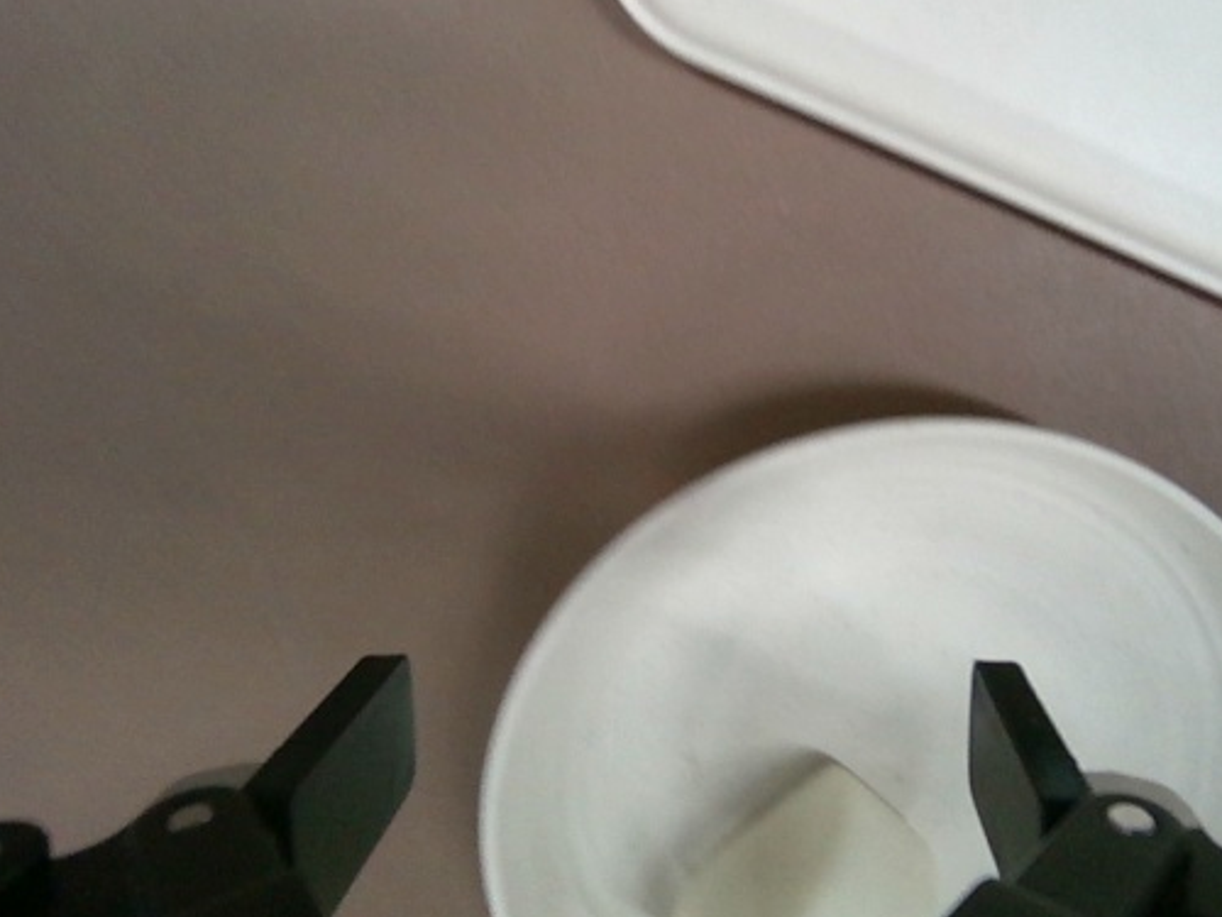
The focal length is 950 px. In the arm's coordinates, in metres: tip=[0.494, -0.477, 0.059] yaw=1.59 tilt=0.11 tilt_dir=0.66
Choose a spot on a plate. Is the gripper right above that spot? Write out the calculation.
Plate: at (795, 617)
Spot straight below the gripper: (689, 583)
Offset right in the picture ≈ 0.026 m
Offset up in the picture ≈ -0.011 m
Picture right, in the arm's axes = (cos(yaw), sin(yaw)) = (cos(1.59), sin(1.59)) = (-0.019, 1.000)
Picture up, in the arm's axes = (-sin(yaw), cos(yaw)) = (-1.000, -0.019)
Move = offset right × picture right + offset up × picture up = 0.026 × (-0.019, 1.000) + (-0.011) × (-1.000, -0.019) = (0.011, 0.026) m
Goal = tip + move = (0.494, -0.477) + (0.011, 0.026) = (0.505, -0.451) m
Distance to move = √(0.011² + 0.026²) = 0.028 m
Lined up (within 0.02 m)? 0.028 ≥ 0.02, so no
